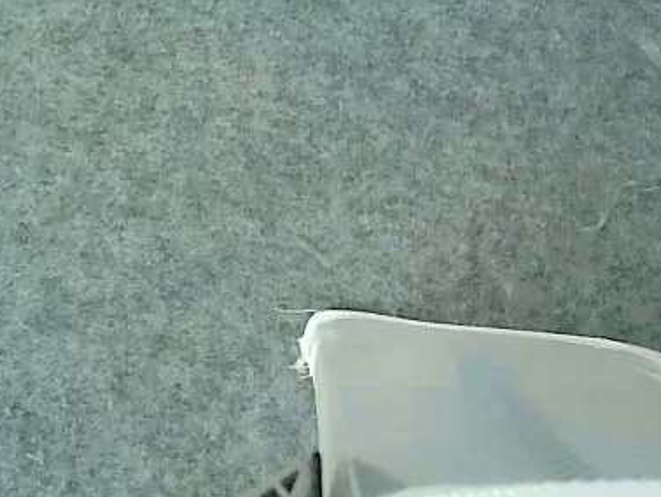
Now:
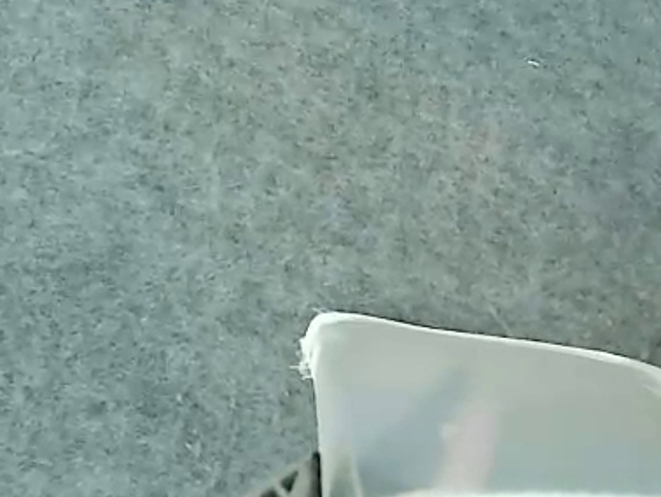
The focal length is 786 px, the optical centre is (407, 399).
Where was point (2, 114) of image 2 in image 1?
out of view
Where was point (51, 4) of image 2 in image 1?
out of view
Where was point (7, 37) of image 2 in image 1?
out of view
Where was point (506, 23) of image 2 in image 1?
out of view
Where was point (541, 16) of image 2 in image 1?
out of view
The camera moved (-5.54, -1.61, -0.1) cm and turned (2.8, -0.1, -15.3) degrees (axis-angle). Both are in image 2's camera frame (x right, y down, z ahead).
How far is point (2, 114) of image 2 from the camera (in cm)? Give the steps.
In image 1: out of view, so can't triangulate
Estimated depth ≈ 30.6 cm
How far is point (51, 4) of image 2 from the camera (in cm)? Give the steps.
In image 1: out of view, so can't triangulate
Estimated depth ≈ 31.9 cm
